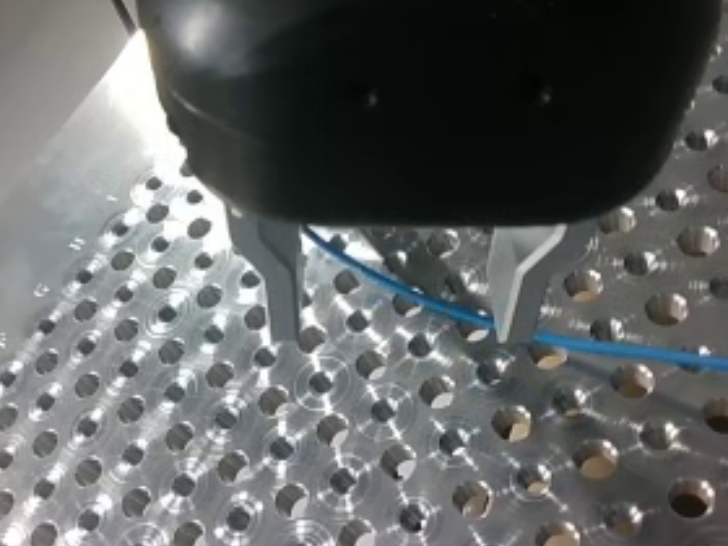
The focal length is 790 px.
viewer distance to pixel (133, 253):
257 mm.
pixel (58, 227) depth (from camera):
276 mm.
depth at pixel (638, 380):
181 mm.
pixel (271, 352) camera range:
218 mm.
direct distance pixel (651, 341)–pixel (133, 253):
161 mm.
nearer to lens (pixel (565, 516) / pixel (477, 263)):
Pixel (565, 516).
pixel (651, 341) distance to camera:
183 mm.
